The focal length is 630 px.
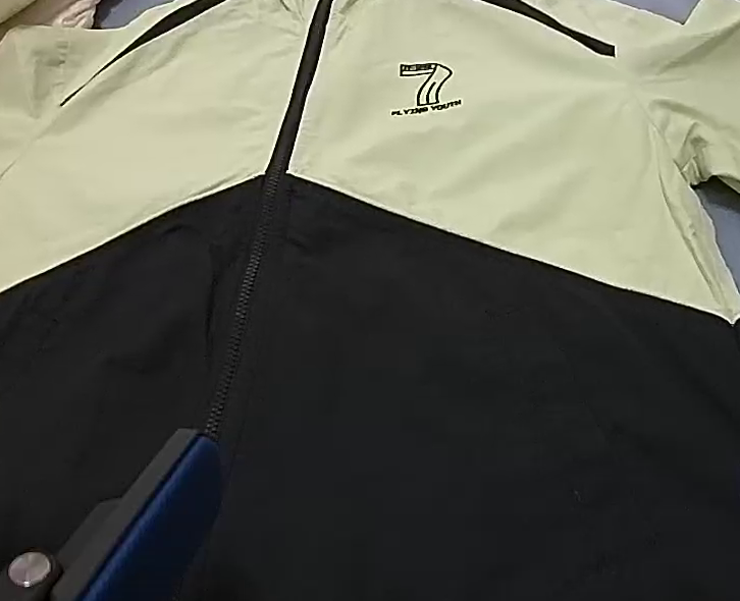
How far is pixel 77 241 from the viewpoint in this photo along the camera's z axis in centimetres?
41.6

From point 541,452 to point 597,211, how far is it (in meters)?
0.158

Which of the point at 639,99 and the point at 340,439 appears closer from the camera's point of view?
the point at 340,439

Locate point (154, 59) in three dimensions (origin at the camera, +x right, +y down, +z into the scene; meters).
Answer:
(-0.209, -0.216, 0.530)

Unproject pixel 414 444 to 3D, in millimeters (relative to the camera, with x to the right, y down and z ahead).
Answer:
(20, 69, 293)

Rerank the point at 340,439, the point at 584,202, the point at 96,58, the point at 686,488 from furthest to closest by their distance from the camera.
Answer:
the point at 96,58
the point at 584,202
the point at 340,439
the point at 686,488

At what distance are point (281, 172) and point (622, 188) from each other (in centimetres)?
22.7

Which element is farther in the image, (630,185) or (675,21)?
(675,21)

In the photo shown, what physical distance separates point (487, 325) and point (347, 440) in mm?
95

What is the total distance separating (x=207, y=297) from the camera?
36.8cm

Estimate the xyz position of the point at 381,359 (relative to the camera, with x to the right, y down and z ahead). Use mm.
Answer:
(6, 30, 325)

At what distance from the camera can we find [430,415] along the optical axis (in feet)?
0.985

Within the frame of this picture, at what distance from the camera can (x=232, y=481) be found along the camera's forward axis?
29.7cm

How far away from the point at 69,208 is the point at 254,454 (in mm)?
260

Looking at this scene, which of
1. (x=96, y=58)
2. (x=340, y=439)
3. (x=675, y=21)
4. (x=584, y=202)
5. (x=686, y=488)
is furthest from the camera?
(x=96, y=58)

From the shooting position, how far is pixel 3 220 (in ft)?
1.442

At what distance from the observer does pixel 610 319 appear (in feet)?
1.022

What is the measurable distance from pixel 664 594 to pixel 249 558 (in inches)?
7.26

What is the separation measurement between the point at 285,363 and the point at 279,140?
0.188m

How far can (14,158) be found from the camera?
1.572 ft

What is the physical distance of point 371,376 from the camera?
31.9cm

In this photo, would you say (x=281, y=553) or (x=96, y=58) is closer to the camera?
(x=281, y=553)

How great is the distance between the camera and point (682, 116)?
370 mm
